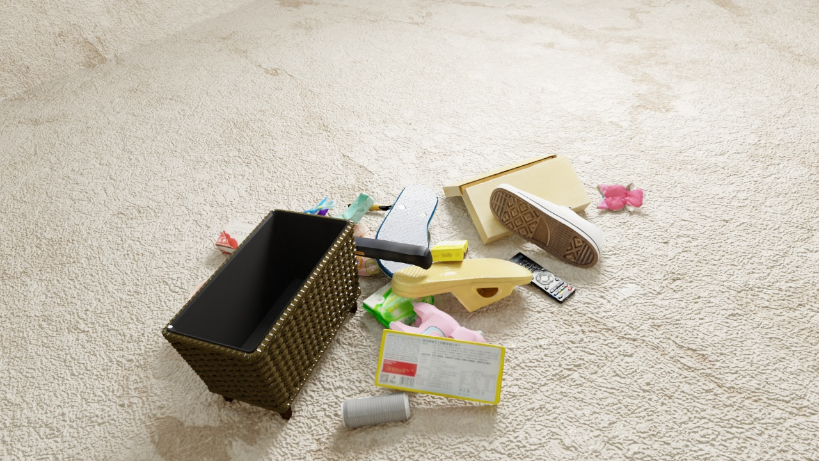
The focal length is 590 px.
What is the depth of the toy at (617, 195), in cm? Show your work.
Opposite edges: (599, 192), (643, 193)
Actual span parallel to the image plane ≈ 9.6 cm
Apparent span = sqrt((643 - 599)^2 + (193 - 192)^2) = 44 px
Depth = focal length * actual span / apparent span = 590 * 9.6 / 44 = 128.7 cm
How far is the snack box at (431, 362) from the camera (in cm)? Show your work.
Opposite edges: (379, 357), (502, 376)
Actual span parallel to the image plane ≈ 20.0 cm
Apparent span = sqrt((502 - 379)^2 + (376 - 357)^2) = 124 px
Depth = focal length * actual span / apparent span = 590 * 20.0 / 124 = 95.2 cm
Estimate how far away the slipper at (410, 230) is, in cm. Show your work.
Opposite edges: (432, 189), (383, 271)
Actual span parallel to the image plane ≈ 20.2 cm
Apparent span = sqrt((432 - 383)^2 + (271 - 189)^2) = 96 px
Depth = focal length * actual span / apparent span = 590 * 20.2 / 96 = 124.1 cm
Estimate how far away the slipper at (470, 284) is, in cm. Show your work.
Opposite edges: (391, 286), (532, 279)
Actual span parallel to the image plane ≈ 26.3 cm
Apparent span = sqrt((532 - 391)^2 + (286 - 279)^2) = 141 px
Depth = focal length * actual span / apparent span = 590 * 26.3 / 141 = 110.0 cm
